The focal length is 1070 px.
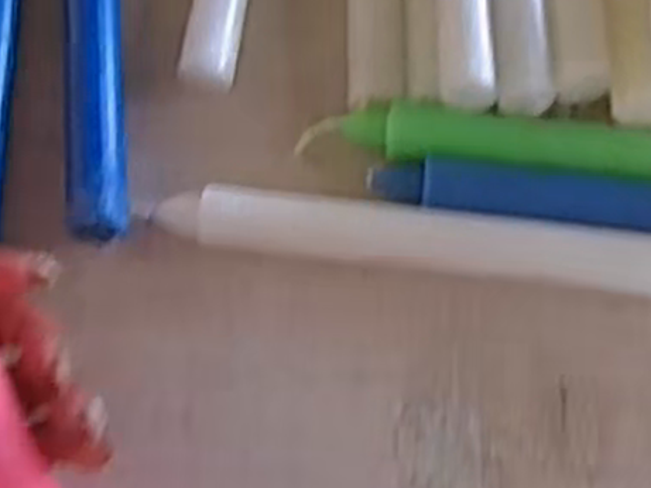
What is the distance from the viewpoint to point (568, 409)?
39.5 cm

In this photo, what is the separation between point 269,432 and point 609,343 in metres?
0.132

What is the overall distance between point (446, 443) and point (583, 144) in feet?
0.415

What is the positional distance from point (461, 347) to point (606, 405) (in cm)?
5.8

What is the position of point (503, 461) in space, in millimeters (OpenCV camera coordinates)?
(65, 80, 389)

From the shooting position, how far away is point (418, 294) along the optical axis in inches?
16.04

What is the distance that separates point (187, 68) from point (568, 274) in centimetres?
17.2

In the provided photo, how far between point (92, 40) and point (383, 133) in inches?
4.86

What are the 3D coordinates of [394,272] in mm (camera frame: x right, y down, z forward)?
(26, 11, 409)

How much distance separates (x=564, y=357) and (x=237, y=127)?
0.157 m

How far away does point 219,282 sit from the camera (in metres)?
0.412

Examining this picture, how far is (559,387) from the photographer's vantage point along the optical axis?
15.60 inches

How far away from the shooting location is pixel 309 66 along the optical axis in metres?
0.446

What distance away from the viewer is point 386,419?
0.397 m

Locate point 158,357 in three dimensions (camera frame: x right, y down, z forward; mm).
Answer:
(-62, 42, 403)

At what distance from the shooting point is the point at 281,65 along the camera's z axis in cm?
44.5

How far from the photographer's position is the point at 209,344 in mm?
407

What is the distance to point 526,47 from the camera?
16.27 inches
